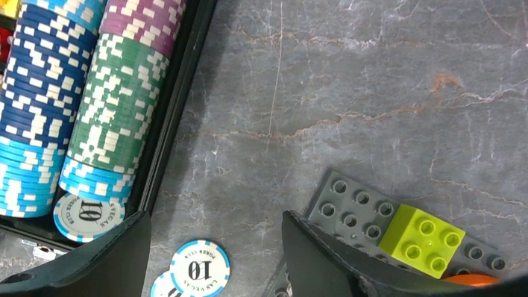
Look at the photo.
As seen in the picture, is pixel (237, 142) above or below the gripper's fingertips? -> Above.
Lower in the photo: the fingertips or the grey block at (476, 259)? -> The grey block at (476, 259).
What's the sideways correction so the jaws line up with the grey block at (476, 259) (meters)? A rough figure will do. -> 0.16 m right.
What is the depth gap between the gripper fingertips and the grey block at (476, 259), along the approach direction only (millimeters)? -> 7 mm.
